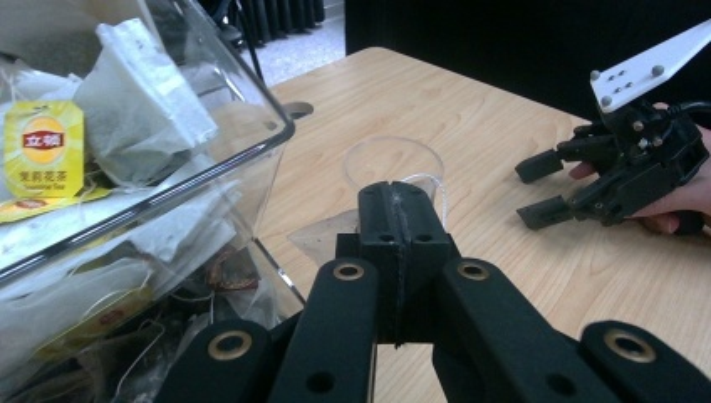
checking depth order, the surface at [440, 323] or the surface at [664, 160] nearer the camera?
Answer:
The surface at [440, 323].
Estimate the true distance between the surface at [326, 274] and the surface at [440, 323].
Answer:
3 centimetres.
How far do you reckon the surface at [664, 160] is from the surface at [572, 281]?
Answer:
11 centimetres.
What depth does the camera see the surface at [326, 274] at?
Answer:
7 centimetres.
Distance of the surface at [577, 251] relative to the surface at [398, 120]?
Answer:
26 centimetres.
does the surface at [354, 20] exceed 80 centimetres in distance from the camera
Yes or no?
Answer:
Yes.
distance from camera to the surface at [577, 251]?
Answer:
32 centimetres.
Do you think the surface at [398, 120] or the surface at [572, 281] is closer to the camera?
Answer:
The surface at [572, 281].
